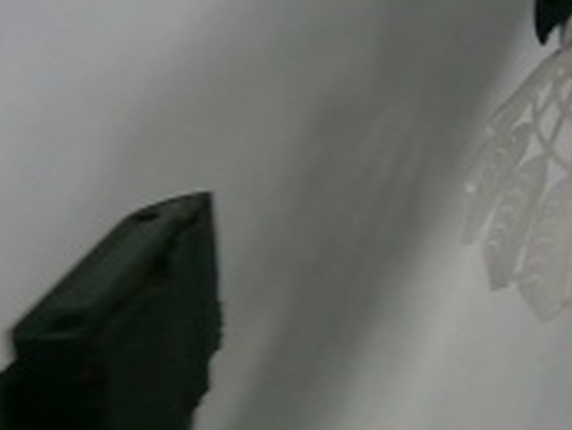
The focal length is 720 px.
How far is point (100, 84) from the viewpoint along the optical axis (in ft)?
0.837

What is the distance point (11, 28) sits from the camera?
0.261m

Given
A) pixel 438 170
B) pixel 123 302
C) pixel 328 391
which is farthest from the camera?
pixel 438 170

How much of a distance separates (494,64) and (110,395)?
227mm

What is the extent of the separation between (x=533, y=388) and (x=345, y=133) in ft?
0.352

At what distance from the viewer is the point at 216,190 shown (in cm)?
24.4

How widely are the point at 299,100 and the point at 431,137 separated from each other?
0.049 metres

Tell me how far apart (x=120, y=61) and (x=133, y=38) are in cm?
1.0

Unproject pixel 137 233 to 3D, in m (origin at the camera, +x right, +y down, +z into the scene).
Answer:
(-0.018, 0.002, 0.092)

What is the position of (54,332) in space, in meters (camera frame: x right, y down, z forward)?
(-0.021, 0.011, 0.072)

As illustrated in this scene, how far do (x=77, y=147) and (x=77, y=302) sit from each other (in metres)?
0.180

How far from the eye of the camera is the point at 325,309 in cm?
23.1

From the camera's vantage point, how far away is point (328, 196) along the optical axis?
0.244 metres

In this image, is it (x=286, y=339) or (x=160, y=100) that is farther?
(x=160, y=100)

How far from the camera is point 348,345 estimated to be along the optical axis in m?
0.228

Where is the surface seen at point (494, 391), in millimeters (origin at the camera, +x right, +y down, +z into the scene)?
(67, 57, 224)

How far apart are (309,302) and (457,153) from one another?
2.98 inches

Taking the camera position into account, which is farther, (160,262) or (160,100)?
(160,100)

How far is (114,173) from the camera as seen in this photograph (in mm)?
245

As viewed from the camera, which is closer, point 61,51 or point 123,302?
point 123,302

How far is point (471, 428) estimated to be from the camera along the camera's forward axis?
0.220 m

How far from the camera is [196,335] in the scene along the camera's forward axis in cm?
9.3

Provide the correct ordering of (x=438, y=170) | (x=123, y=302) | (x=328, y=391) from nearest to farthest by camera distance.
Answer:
1. (x=123, y=302)
2. (x=328, y=391)
3. (x=438, y=170)
